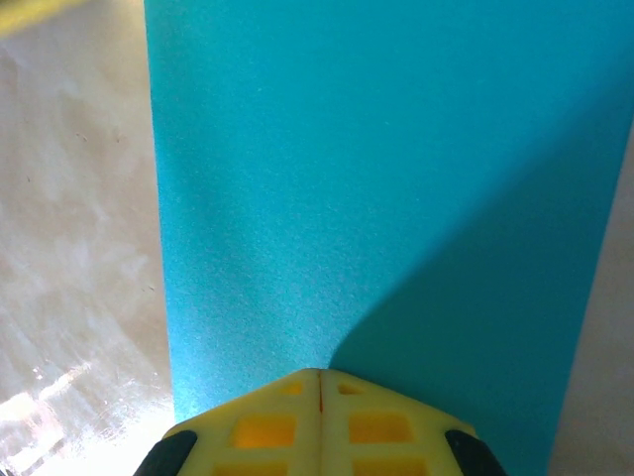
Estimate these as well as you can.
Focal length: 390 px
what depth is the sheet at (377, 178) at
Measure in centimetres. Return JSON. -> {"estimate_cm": 7}
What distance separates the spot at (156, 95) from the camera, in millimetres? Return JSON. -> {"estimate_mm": 97}
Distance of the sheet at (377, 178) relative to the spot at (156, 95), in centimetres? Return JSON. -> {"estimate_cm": 6}
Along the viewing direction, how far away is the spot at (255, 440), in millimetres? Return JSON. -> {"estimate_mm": 73}
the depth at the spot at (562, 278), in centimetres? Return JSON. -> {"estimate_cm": 6}
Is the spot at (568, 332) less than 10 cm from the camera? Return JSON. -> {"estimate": true}
